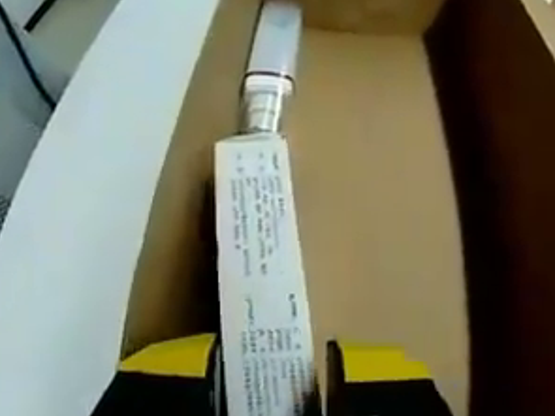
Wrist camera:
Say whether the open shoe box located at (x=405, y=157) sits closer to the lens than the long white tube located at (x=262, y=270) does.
No.
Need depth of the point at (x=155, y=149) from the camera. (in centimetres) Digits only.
22.8
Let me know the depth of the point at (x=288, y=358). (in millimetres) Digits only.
111
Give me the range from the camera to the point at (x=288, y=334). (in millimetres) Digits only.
115
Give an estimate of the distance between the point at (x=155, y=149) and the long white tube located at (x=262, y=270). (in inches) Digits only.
5.4
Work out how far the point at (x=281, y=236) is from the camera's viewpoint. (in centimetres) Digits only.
12.9
